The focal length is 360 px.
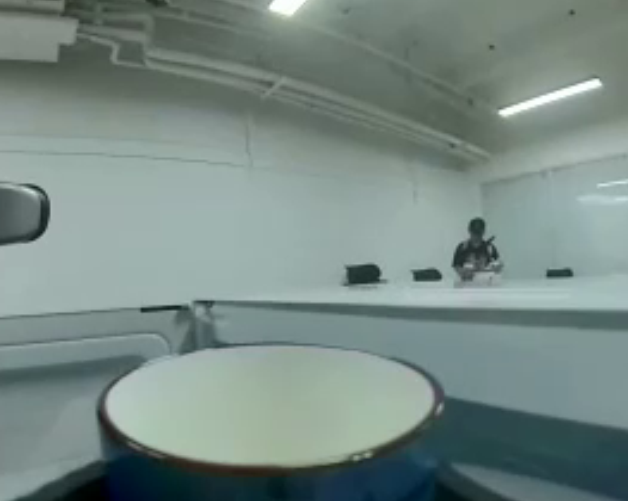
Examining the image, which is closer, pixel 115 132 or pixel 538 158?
pixel 115 132

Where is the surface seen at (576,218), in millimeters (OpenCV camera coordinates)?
(3757, -515, 4668)

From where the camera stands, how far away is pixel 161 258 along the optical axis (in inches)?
118.75

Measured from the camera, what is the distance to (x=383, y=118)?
13.542 ft

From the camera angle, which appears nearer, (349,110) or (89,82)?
(89,82)

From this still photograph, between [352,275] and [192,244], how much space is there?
1577mm

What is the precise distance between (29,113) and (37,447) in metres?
3.370

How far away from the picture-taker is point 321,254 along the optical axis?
4.068 meters

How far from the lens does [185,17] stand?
8.867 feet

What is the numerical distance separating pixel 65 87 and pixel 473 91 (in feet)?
18.486

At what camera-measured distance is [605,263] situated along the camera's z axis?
4.310 meters

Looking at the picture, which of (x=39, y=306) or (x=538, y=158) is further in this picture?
(x=538, y=158)

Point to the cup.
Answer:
[268,499]

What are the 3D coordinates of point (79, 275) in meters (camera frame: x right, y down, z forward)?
(-1.907, 0.179, 2.589)

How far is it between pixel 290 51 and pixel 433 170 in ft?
9.453

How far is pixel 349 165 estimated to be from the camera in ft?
14.704

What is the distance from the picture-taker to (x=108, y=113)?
9.359 ft

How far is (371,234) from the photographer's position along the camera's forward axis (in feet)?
15.005
